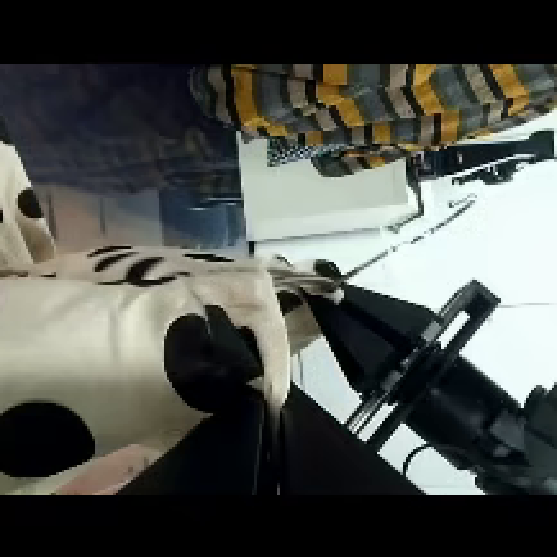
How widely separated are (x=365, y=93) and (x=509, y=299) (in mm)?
1686

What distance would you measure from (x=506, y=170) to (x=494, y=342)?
2.656 feet

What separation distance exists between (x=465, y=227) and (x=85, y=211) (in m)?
2.009

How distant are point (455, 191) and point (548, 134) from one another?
61.5cm

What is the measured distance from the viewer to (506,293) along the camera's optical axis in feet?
8.025

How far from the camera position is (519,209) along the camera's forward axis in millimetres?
2395

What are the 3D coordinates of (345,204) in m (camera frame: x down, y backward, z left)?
(-0.217, -1.808, -0.195)

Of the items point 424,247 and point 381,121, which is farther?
point 424,247

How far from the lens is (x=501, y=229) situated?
7.934ft

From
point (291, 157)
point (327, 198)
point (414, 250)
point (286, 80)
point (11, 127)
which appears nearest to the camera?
point (11, 127)

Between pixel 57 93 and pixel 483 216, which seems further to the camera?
pixel 483 216

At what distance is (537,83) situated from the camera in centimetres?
101.9

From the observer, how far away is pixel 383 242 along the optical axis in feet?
8.244

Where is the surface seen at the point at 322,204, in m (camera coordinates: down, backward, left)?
(-0.219, -1.823, -0.128)

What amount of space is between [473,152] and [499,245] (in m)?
0.675

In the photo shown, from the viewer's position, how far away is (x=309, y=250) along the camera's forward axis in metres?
2.570

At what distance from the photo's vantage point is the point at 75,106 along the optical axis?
2.195ft

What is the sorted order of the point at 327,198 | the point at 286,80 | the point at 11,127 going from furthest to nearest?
the point at 327,198, the point at 286,80, the point at 11,127

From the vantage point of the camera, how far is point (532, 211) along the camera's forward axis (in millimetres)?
2386

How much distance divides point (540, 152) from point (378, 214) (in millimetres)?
500

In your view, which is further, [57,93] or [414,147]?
[414,147]

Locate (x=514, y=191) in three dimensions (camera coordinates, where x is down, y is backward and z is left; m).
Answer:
(-0.335, -2.391, -0.905)

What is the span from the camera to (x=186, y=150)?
0.918 metres
